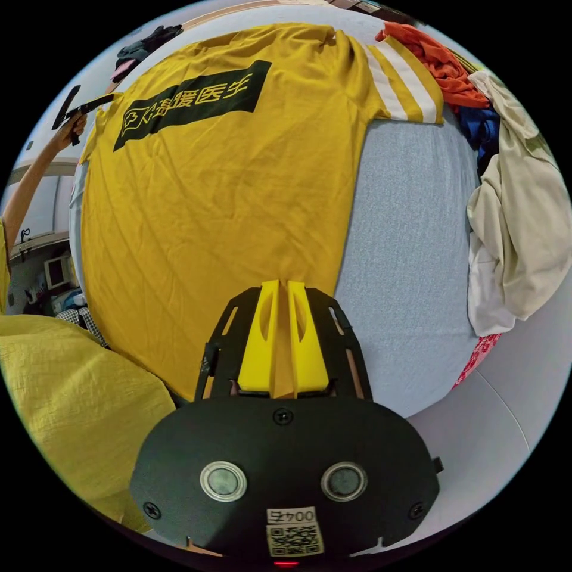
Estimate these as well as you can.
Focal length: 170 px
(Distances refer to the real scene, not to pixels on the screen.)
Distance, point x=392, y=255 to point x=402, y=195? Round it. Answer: I get 8 cm.
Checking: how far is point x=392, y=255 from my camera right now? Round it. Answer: Roughly 17 cm.
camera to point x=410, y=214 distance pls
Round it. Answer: Depth: 16 cm.
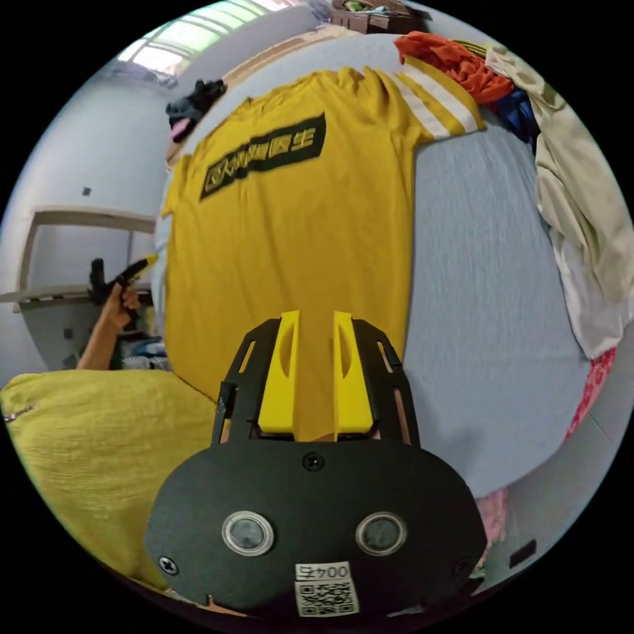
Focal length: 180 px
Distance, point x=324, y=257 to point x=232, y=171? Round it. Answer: I get 31 cm.
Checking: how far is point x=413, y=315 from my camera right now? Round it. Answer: Roughly 20 cm.
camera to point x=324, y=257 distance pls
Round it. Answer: Depth: 23 cm.
